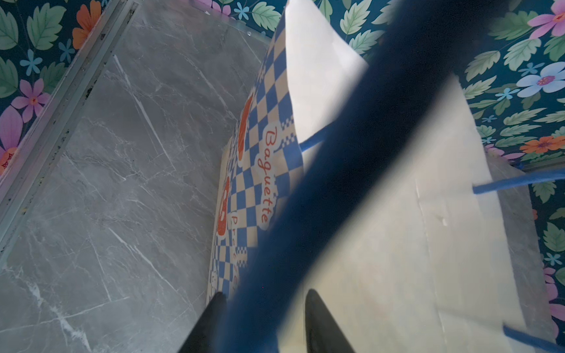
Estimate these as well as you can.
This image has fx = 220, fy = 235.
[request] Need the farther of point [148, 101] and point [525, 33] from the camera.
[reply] Point [525, 33] lies farther out.
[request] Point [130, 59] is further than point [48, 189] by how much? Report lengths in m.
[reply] Estimated 0.084 meters.
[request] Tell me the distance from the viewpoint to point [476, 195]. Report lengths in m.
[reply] It's roughly 0.214 meters from the lens.
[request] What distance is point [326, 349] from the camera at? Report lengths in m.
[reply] Approximately 0.061 meters.
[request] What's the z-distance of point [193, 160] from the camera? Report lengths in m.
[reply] Around 0.349 meters.
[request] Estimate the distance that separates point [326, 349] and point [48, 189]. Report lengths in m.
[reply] The distance is about 0.384 meters.
